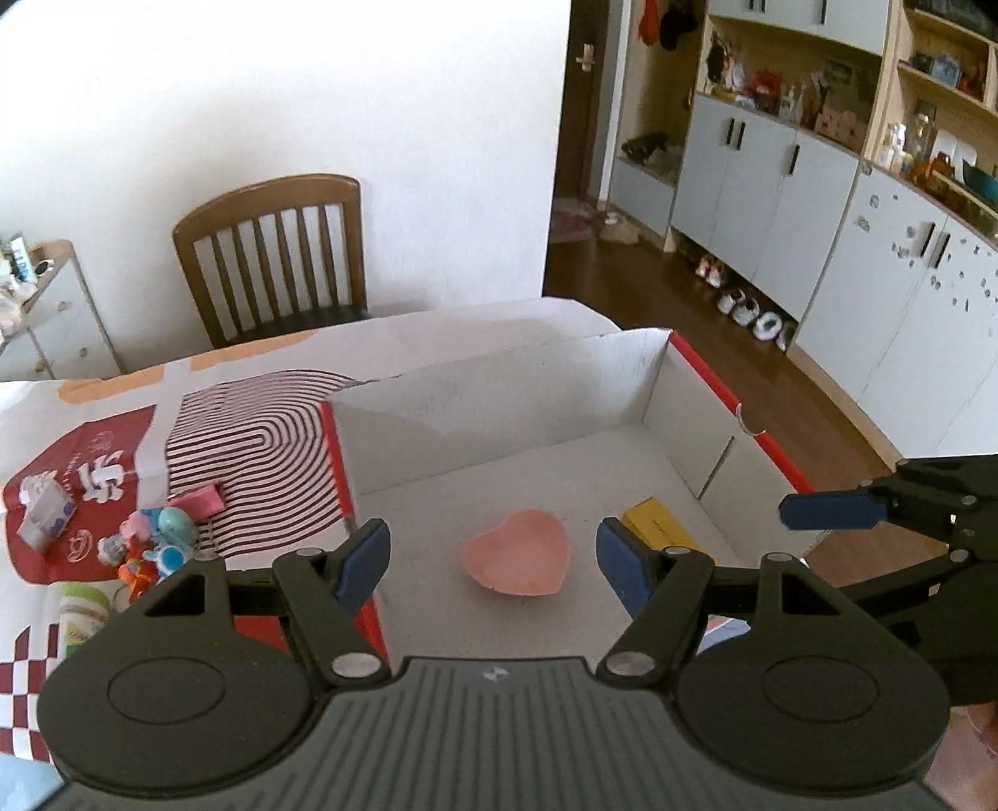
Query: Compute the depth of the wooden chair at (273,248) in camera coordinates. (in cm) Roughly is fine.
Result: About 98 centimetres.
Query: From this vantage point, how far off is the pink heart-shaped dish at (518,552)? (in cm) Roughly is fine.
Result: Roughly 31 centimetres from the viewpoint.
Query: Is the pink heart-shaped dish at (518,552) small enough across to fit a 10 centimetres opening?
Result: Yes
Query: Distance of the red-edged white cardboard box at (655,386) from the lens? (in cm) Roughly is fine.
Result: About 39 centimetres from the camera.
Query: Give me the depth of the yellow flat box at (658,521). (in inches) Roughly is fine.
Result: 12 inches.
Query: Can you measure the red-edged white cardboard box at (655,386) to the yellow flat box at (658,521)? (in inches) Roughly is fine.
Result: About 5 inches.
